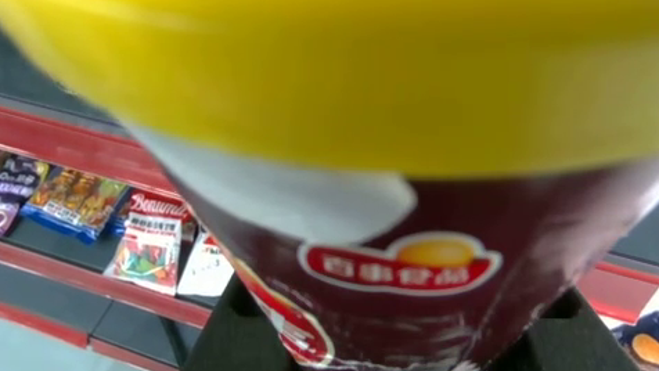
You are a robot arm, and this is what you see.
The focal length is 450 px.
Q: Find which of the spot at (112,219) and the spot at (133,368) lies farther from the camera.
A: That's the spot at (133,368).
Q: Is the spot at (18,249) more distant from the camera than 0.4 metres?
A: yes
Q: Quick one: depth of the spot at (2,104)?
A: 0.386 metres.
Q: Any idea how far the spot at (100,344) is from the spot at (2,104)?
A: Straight line: 0.894 metres.
Q: In this image, which is closer: the spot at (157,259) or the spot at (25,360)?
A: It's the spot at (157,259).
Q: distance camera the spot at (100,344)
A: Roughly 1.106 metres.
Q: What is the true 3D distance from the spot at (18,249) to the spot at (133,368)?
A: Roughly 0.464 metres in a straight line.
